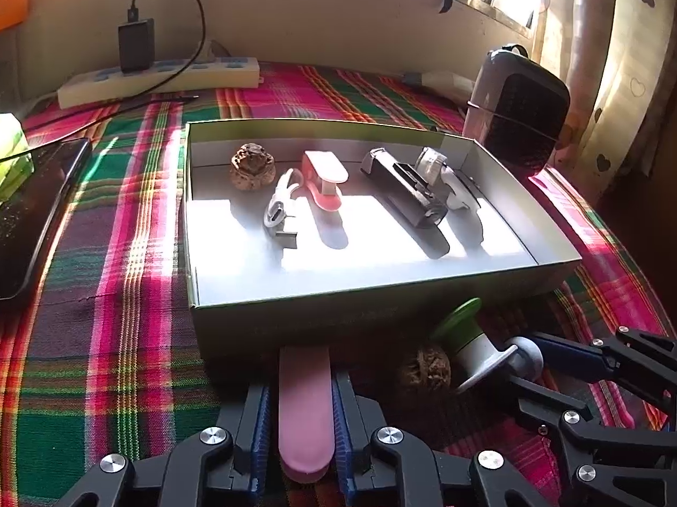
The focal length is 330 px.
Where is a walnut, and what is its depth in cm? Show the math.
Position in the image: (253, 166)
Opposite edges: (229, 166), (275, 166)
Span in the image = 275 - 229 = 46 px
Real span ≈ 2.7 cm
Depth = focal length · real span / span in the image = 330 · 2.7 / 46 = 19.4 cm
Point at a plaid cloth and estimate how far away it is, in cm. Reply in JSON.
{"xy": [47, 404], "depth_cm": 10.4}
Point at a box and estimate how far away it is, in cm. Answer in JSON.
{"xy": [360, 268], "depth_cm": 17.3}
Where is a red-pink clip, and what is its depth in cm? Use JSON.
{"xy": [325, 171], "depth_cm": 18.5}
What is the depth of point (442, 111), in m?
0.407
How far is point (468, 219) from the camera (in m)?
0.222
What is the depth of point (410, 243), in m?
0.192
